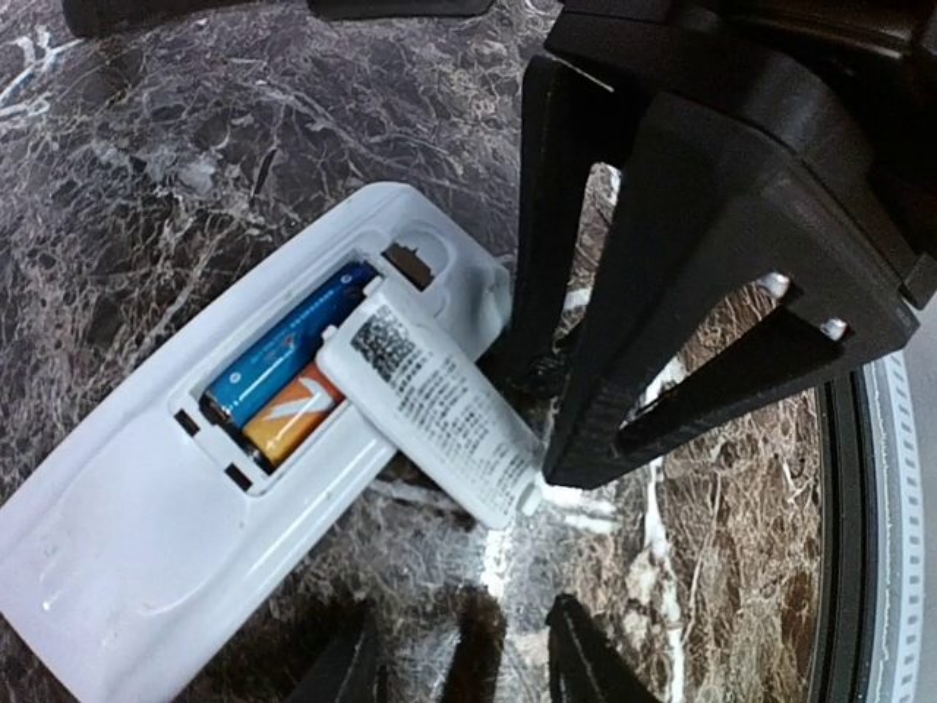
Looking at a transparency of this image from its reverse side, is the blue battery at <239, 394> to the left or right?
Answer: Right.
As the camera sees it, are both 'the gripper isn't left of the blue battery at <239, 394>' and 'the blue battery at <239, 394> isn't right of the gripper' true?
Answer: Yes.
